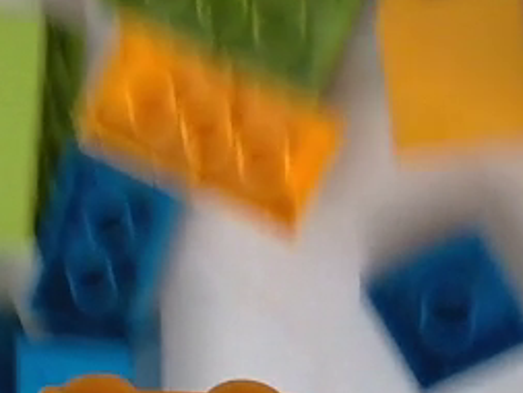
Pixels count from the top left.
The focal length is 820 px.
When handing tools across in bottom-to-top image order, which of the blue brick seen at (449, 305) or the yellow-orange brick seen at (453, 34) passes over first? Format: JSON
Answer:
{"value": "the blue brick"}
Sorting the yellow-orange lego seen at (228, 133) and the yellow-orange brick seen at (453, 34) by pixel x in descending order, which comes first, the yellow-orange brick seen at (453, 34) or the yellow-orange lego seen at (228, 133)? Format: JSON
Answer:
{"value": "the yellow-orange brick"}
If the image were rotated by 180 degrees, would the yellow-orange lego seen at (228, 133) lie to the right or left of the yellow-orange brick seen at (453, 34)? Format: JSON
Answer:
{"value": "right"}
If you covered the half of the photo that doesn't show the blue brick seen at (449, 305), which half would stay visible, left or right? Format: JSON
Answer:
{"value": "right"}
